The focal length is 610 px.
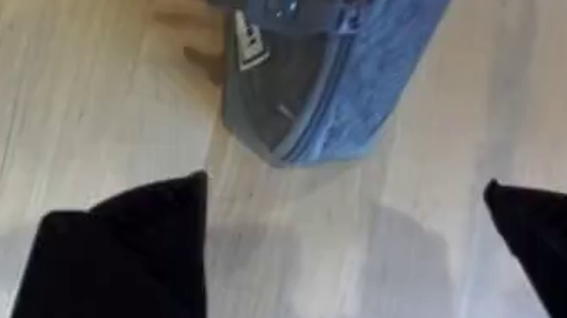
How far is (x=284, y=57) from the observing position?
0.25m

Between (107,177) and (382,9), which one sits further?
(107,177)

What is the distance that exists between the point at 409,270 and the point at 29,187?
19.2 cm

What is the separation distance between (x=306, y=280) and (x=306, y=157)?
0.07 meters

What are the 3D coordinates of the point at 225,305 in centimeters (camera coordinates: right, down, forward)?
(-2.8, 7.0, 29.3)

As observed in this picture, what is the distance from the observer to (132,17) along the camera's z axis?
305mm

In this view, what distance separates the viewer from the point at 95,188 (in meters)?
0.29

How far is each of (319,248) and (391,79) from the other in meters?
0.09

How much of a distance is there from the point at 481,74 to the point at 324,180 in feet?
0.35

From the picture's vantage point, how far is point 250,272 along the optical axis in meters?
0.30

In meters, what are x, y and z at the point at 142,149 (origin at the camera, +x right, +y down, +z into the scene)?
(-0.070, -0.005, 0.296)

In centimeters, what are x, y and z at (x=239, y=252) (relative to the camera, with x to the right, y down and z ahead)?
(-2.2, 4.6, 29.8)

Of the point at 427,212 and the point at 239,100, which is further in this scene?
the point at 427,212

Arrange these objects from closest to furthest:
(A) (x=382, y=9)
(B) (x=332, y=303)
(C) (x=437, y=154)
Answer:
(A) (x=382, y=9) < (B) (x=332, y=303) < (C) (x=437, y=154)

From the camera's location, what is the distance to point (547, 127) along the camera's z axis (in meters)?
0.34

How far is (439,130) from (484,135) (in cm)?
2.5

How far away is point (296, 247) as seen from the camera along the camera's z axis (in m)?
0.30

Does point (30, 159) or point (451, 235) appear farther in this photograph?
point (451, 235)

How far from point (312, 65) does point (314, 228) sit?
0.331ft

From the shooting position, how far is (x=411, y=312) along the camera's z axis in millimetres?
311

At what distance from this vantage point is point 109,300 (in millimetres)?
119

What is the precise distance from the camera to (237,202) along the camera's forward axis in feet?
0.99

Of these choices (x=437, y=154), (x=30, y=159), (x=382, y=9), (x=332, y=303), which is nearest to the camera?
(x=382, y=9)
